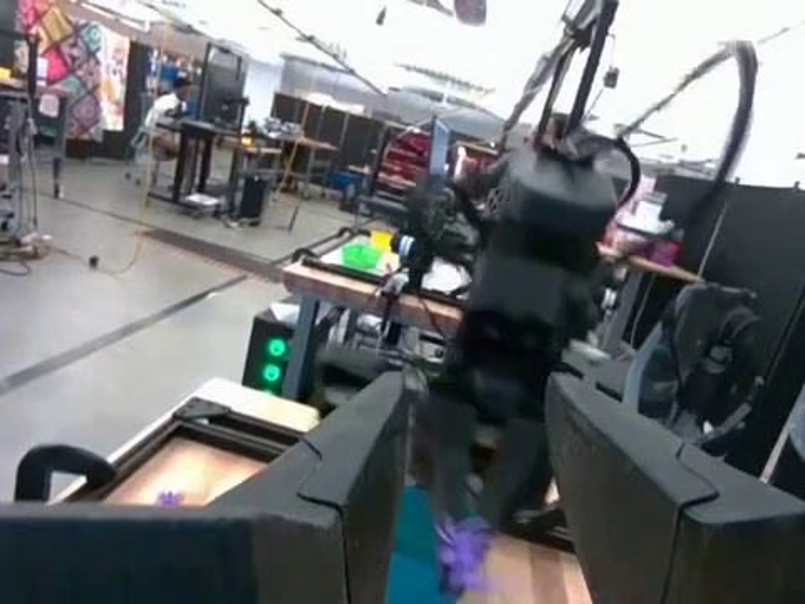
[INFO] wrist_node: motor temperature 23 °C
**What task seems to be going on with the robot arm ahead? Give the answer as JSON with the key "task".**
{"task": "picking up or moving a small purple spiky object"}

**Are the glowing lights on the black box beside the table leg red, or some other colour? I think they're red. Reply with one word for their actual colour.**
Green

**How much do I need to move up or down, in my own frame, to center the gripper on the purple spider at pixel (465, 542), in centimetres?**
Down 10.5 centimetres.

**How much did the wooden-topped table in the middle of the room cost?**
The photo can't tell us what the table cost.

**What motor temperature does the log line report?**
23 °C

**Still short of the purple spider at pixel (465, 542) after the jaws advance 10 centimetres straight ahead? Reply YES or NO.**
NO.

